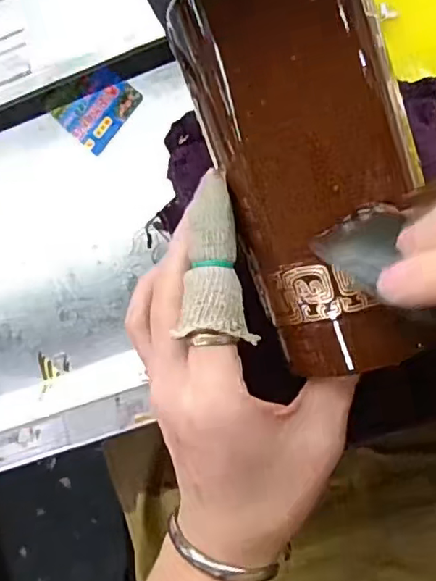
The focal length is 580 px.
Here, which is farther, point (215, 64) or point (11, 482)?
point (11, 482)

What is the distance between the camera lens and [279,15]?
0.224 m

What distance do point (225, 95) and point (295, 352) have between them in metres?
0.109

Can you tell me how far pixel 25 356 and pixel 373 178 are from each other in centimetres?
23.9

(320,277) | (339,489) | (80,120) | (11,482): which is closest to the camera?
(320,277)

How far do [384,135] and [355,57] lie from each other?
0.104ft

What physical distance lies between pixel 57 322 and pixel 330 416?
0.189 metres

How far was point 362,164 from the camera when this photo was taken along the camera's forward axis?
22.8cm

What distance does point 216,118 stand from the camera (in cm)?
23.4

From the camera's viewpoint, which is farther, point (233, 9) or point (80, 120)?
point (80, 120)

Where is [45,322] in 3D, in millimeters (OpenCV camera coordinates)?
(-105, 20, 360)

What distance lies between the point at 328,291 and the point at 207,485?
94 mm

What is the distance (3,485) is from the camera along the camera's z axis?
1.071 m

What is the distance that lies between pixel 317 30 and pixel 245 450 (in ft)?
0.539

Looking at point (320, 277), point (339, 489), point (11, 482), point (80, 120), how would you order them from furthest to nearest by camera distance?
point (11, 482) > point (339, 489) > point (80, 120) > point (320, 277)

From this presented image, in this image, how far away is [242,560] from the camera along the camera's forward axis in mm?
242

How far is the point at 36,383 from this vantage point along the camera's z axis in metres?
0.357

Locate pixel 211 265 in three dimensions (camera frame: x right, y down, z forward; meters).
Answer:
(-0.002, -0.010, 0.227)

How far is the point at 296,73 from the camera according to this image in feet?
0.746

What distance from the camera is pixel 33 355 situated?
0.360m

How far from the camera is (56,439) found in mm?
349

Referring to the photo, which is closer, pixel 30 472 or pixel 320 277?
pixel 320 277

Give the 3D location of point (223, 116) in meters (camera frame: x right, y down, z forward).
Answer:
(0.002, -0.069, 0.234)
